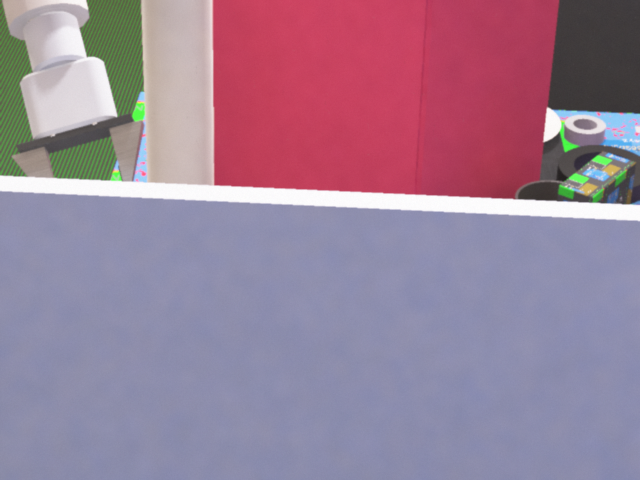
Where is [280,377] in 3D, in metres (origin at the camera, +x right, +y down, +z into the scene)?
(-0.029, 0.101, 1.147)

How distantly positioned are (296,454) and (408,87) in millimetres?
527

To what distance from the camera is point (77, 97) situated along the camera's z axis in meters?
1.23

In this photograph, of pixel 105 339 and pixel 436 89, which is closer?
pixel 105 339

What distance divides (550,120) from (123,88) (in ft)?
7.49

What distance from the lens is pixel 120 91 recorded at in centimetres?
417.5

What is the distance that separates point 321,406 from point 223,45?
2.219 ft

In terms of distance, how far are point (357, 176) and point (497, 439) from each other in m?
0.57

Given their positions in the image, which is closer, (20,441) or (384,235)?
(384,235)

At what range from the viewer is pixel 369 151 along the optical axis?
1662 mm

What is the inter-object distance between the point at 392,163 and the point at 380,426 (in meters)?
0.53

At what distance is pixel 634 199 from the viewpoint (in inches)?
75.68

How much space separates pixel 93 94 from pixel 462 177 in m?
0.59

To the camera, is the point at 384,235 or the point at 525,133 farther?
the point at 525,133

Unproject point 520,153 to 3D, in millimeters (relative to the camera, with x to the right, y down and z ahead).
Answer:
(230, -99, 1802)

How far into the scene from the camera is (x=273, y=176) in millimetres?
1771

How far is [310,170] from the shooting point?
1.73 meters

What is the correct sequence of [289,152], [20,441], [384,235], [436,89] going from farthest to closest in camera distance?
[289,152] > [436,89] > [20,441] > [384,235]

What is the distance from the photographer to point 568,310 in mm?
1103

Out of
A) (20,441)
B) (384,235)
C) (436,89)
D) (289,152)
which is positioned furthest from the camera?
(289,152)

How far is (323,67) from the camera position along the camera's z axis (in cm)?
165.4

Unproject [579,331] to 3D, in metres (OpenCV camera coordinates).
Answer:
(0.184, 0.065, 1.112)

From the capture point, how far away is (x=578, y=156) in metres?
1.97
